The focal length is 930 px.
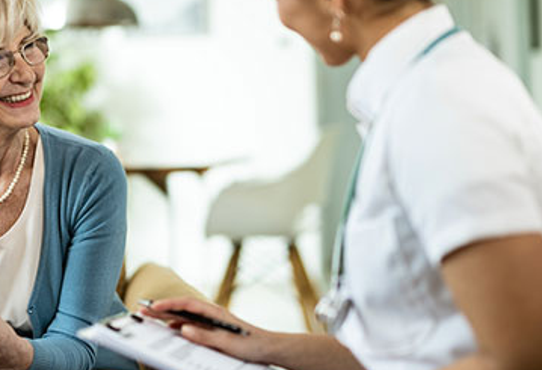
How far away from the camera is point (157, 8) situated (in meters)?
6.38

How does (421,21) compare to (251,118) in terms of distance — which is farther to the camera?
(251,118)

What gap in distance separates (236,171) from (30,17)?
468 cm

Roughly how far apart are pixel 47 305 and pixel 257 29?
15.7 ft

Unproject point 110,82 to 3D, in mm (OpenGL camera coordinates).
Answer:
(-1110, 712, -6379)

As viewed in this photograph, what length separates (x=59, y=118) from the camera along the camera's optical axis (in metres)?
6.03

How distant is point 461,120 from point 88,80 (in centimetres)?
529

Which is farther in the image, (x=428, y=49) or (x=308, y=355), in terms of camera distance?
(x=308, y=355)

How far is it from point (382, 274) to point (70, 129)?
203 inches

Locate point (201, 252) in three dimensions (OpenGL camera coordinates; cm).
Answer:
(-48, -47, -643)

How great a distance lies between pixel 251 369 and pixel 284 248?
16.9ft

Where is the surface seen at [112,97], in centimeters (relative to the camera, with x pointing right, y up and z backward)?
(-110, 61, -638)

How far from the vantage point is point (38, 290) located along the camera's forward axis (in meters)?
1.72

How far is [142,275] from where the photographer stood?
2168mm

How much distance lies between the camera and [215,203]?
4699mm

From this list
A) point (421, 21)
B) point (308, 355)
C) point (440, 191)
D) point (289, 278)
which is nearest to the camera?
point (440, 191)

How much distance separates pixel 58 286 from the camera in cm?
174

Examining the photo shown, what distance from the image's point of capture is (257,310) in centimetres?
529

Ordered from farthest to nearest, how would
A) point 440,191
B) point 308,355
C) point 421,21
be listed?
point 308,355
point 421,21
point 440,191

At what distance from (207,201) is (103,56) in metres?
1.24

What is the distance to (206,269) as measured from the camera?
242 inches

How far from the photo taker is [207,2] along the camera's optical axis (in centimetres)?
635

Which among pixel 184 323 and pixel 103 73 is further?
pixel 103 73
